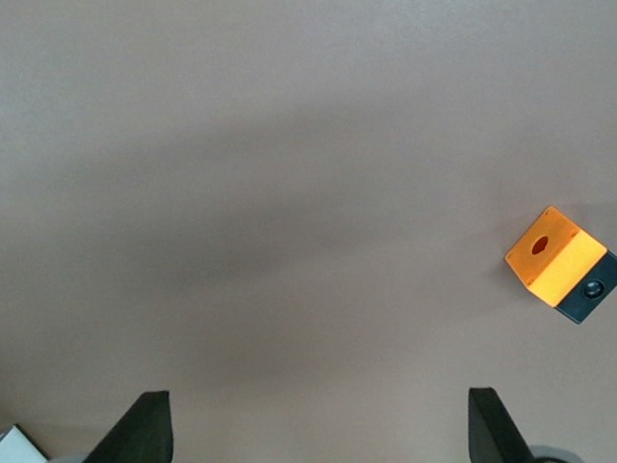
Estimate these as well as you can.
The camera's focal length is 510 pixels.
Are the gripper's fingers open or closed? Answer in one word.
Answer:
Open
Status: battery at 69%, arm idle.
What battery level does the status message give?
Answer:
The battery level is 69%.
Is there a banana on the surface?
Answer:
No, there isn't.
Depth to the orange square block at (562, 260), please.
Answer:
45.0 centimetres
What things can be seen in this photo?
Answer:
An orange and black block, part of a white object in the bottom left corner, and two dark gripper fingers over a plain grey surface.
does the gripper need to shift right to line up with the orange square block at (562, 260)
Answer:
yes
